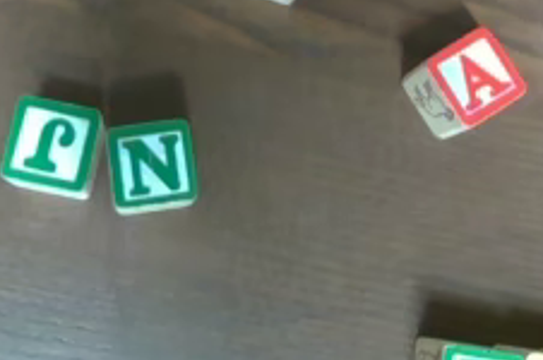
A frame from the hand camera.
Any idea how wide the green-faced cube at column 54, row 133 is? Answer in meters. Number only.
Answer:
0.031
